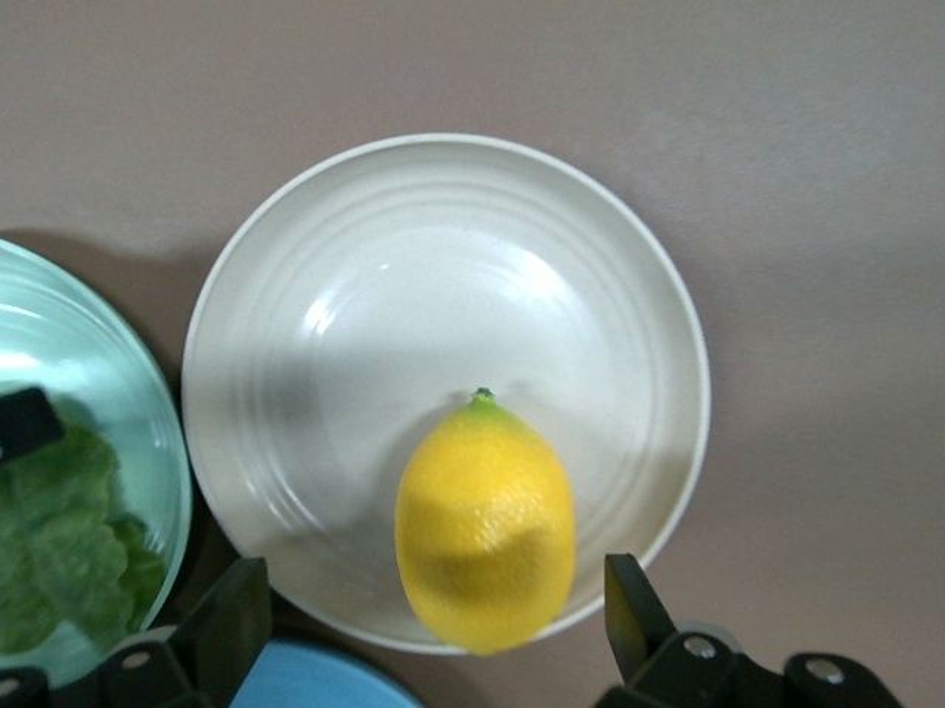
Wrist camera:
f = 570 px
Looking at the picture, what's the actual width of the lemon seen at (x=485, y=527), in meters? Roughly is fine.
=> 0.07 m
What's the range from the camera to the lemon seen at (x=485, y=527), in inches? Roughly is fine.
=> 7 in
